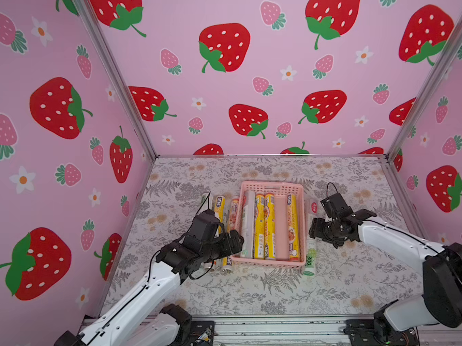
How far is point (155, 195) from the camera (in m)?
1.090
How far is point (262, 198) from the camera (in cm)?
103.7
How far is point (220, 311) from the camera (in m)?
0.803
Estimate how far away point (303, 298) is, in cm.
82.3
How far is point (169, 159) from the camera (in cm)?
122.6
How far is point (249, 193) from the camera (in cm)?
104.8
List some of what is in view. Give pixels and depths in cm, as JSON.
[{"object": "clear white wrap roll", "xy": [249, 198], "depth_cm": 103.5}, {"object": "large yellow wrap roll", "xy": [227, 263], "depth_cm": 86.2}, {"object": "pink plastic perforated basket", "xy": [238, 262], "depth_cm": 86.8}]
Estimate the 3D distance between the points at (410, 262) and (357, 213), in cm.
18.2
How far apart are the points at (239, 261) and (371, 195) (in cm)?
64.1
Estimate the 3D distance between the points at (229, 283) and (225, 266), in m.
0.059
